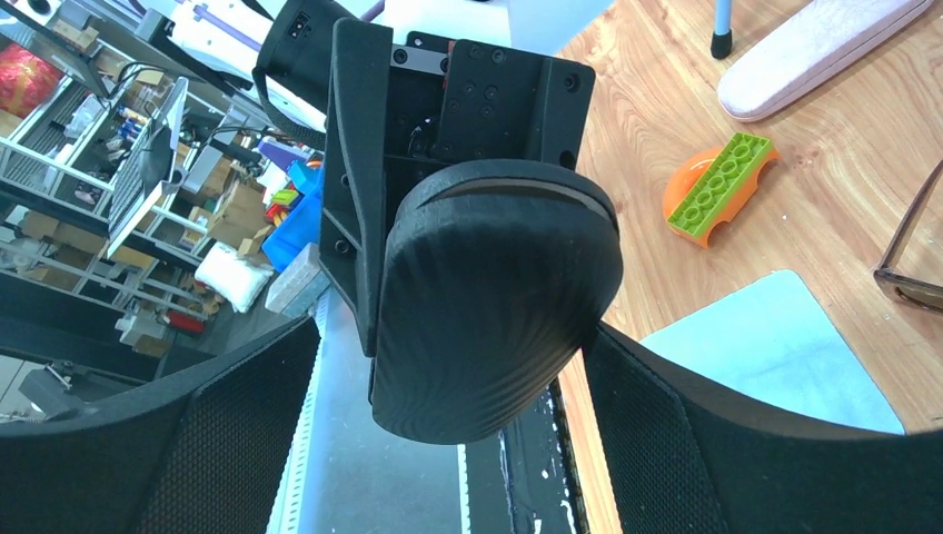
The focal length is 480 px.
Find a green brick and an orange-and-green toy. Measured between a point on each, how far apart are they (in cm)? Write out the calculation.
Green brick: pixel (744, 152), depth ≈ 40.1 cm
Orange-and-green toy: pixel (712, 184), depth ≈ 40.6 cm
Difference in the image plane ≈ 3.6 cm
Depth difference = 40.6 - 40.1 = 0.5 cm
Distance = √(difference in the image plane² + depth difference²) = √(3.6² + 0.5²) = 3.6 cm
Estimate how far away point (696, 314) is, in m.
0.398
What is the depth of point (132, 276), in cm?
451.5
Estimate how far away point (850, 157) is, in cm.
36.3
